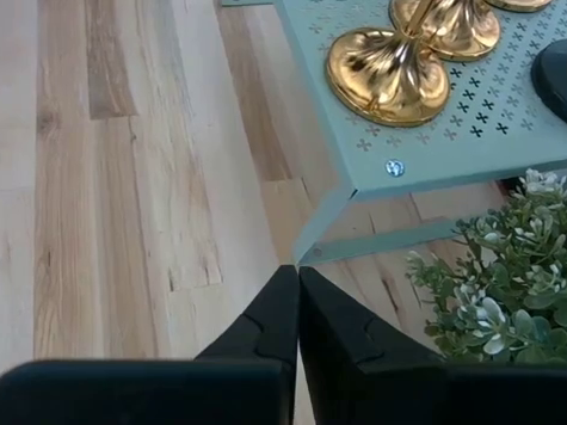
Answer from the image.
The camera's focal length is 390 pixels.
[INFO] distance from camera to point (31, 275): 26.1 cm
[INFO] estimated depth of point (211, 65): 37.5 cm
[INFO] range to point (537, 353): 13.7 cm
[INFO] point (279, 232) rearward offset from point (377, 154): 12.5 cm
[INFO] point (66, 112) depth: 32.3 cm
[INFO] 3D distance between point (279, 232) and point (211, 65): 18.5 cm
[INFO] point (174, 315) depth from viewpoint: 26.8 cm
